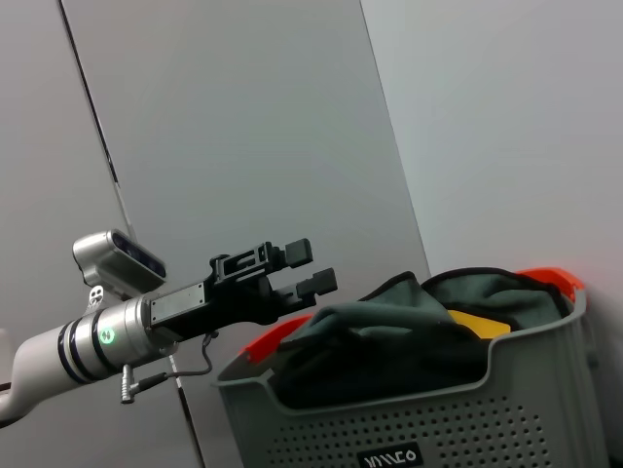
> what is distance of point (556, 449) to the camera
~0.479 meters
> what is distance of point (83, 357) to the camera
~0.481 meters
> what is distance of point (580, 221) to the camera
~0.616 meters
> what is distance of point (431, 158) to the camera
~0.793 meters
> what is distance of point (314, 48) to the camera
~0.813 meters
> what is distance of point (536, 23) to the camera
~0.597 meters
